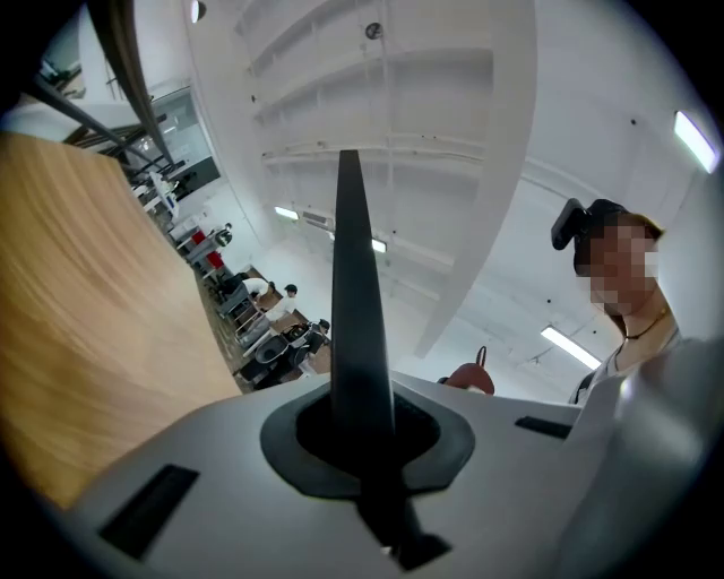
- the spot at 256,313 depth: 3.851 m
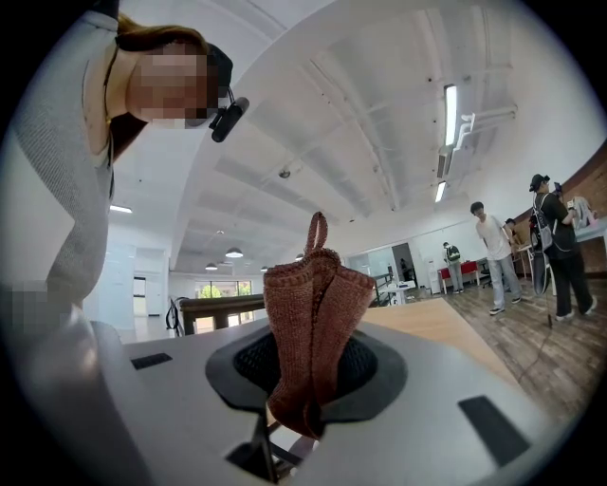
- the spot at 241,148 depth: 2.460 m
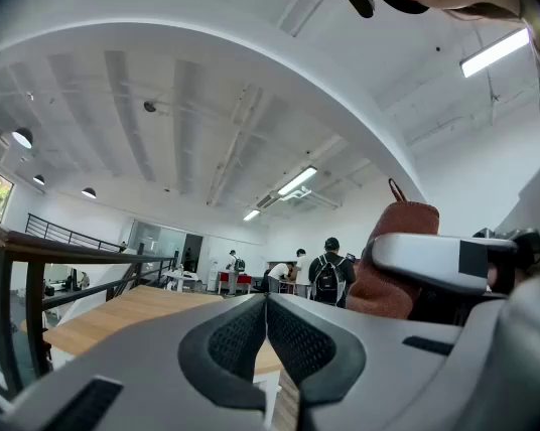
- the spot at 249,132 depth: 2.718 m
